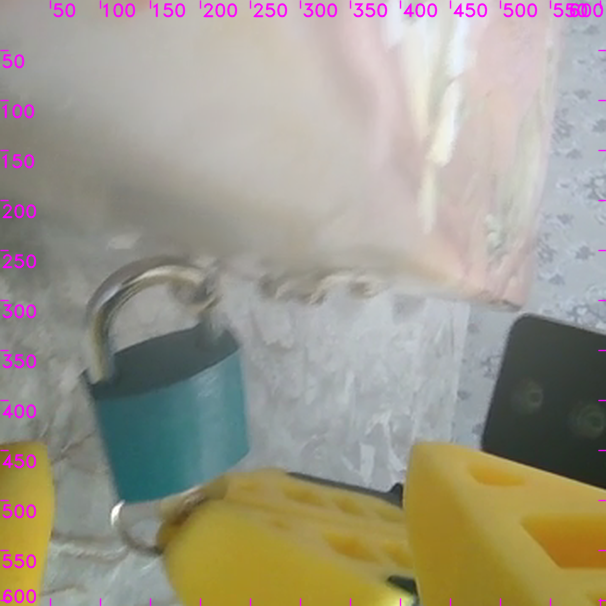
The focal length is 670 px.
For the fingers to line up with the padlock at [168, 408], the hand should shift 9 mm left.
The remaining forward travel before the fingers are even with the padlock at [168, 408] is 14 mm.
